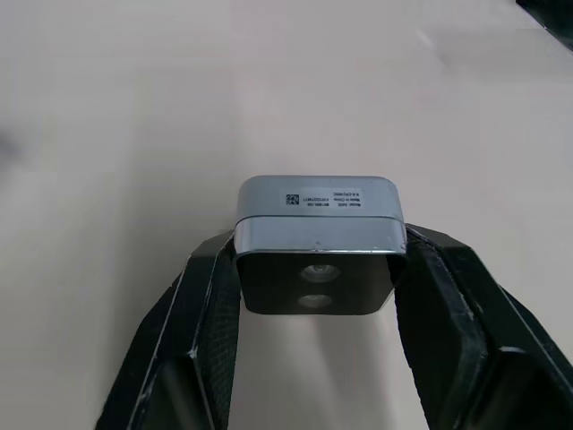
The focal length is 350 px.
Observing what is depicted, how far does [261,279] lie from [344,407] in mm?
50

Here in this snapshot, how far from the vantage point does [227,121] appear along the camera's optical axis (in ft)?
0.607

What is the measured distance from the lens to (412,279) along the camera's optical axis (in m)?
0.079

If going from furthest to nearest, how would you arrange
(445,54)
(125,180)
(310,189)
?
(445,54), (125,180), (310,189)

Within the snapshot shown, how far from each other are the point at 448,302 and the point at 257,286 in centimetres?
4.7

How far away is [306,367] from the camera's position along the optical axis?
0.109 metres

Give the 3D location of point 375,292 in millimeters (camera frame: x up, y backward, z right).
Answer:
(-21, -94, 25)

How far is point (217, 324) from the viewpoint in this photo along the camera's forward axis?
6.6cm

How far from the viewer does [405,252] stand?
0.257ft

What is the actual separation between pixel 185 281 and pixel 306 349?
58mm

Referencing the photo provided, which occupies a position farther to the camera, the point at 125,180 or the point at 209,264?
the point at 125,180

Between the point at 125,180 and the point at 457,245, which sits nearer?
the point at 457,245

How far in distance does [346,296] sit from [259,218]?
0.110 feet

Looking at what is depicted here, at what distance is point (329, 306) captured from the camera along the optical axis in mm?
103

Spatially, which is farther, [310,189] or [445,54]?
[445,54]

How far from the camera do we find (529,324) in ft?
0.193

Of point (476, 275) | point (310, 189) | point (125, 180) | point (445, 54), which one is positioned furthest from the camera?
point (445, 54)

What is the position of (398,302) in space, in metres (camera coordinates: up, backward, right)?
(-0.022, -0.088, 0.029)

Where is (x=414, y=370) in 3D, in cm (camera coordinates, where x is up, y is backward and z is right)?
(-3.3, -7.5, 2.9)

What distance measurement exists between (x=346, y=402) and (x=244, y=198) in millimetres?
69

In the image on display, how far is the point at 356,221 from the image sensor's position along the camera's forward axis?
0.082 metres

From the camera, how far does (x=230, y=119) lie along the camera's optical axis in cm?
18.6
